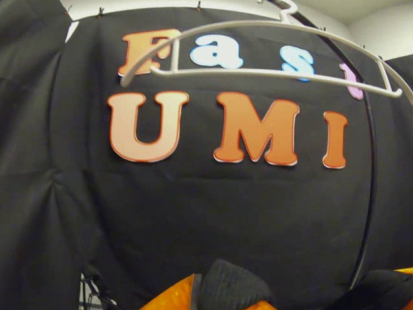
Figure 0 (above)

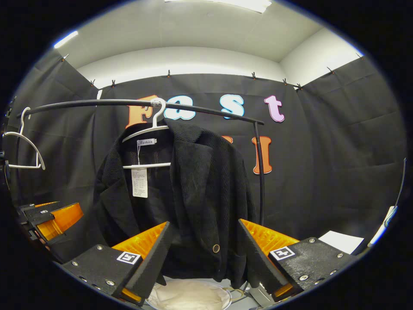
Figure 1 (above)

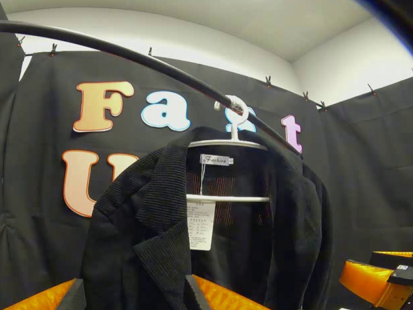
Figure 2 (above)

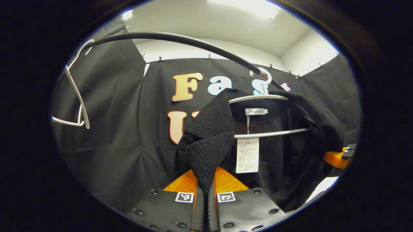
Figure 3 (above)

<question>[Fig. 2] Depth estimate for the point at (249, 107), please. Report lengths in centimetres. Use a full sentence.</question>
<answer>In camera coordinates, the point at (249, 107) has a depth of 110.4cm.</answer>
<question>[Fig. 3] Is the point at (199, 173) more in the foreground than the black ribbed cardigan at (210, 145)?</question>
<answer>yes</answer>
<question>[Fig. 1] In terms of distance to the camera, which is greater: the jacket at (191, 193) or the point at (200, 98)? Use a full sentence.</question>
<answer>Of the jacket at (191, 193) and the point at (200, 98), the one with the larger depth is the point at (200, 98).</answer>
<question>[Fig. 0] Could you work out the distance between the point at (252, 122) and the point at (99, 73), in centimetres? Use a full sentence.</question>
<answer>The 3D distance between the point at (252, 122) and the point at (99, 73) comes to 69.0cm.</answer>
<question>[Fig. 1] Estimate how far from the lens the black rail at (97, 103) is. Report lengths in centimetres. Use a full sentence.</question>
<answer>The distance from the camera to the black rail at (97, 103) is 24.4cm.</answer>
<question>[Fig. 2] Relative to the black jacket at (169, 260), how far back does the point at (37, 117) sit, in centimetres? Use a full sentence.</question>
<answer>From the viewpoint, the point at (37, 117) is farther than the black jacket at (169, 260) by approximately 51.1cm.</answer>
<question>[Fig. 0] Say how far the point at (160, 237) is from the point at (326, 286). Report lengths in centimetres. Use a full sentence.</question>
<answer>The Euclidean distance from the point at (160, 237) to the point at (326, 286) measures 84.7cm.</answer>
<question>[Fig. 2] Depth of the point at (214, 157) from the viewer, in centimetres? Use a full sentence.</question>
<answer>Relative to the camera, the point at (214, 157) sits at a depth of 33.7cm.</answer>
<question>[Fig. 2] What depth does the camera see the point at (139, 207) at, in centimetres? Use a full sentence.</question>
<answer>Seen from the camera, the point at (139, 207) lies at a depth of 27.2cm.</answer>
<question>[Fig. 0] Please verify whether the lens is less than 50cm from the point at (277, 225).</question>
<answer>no</answer>
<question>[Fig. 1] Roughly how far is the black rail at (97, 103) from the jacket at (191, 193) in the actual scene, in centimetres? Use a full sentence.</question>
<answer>Measured point to point, the black rail at (97, 103) and the jacket at (191, 193) are 34.4cm apart.</answer>
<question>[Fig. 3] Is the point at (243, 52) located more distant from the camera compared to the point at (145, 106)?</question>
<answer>yes</answer>
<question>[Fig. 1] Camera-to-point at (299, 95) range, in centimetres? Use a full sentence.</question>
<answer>Seen from the camera, the point at (299, 95) lies at a depth of 109.3cm.</answer>
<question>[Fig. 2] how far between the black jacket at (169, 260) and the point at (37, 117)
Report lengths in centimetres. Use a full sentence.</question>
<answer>Between the black jacket at (169, 260) and the point at (37, 117), the distance is 94.0cm.</answer>
